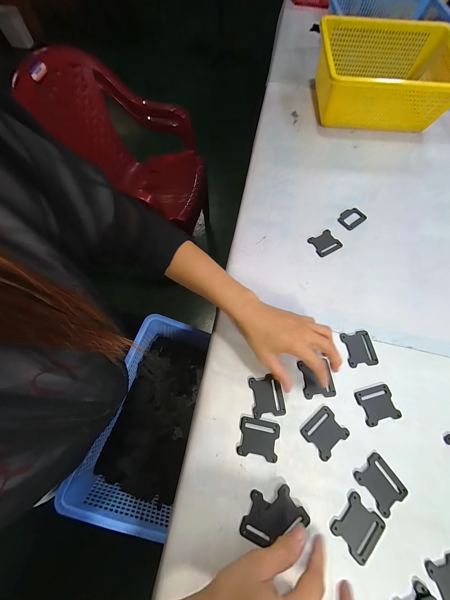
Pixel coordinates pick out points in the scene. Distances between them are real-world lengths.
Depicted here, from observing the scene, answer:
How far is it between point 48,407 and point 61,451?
0.212 ft

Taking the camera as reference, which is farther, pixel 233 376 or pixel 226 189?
pixel 226 189

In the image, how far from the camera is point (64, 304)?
0.17 metres

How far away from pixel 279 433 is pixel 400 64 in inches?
41.10

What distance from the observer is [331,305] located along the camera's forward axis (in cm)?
34.6

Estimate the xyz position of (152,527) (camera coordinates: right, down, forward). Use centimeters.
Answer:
(-10.4, 32.9, 30.7)

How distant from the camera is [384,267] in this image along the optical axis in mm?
379

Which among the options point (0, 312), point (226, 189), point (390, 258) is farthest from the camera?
point (226, 189)

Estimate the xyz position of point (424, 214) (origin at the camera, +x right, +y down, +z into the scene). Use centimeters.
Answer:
(40.1, -17.2, 42.8)

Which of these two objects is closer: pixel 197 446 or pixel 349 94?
pixel 197 446

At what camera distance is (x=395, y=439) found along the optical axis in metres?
0.28

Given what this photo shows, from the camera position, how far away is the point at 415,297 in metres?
0.36

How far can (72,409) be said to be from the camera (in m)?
0.20

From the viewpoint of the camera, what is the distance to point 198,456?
0.27 meters

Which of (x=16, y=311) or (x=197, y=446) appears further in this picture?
(x=197, y=446)

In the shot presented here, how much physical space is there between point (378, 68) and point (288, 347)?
3.101 feet

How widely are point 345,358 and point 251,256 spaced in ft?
0.72

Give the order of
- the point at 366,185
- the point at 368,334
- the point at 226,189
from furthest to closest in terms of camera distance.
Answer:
the point at 226,189 > the point at 366,185 > the point at 368,334

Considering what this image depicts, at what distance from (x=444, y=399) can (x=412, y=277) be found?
7.60 inches

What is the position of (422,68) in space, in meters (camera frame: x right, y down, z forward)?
(0.570, -0.668, 0.614)

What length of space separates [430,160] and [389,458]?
2.054 feet

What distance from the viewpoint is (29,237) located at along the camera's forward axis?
16.9cm

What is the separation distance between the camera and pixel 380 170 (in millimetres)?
479
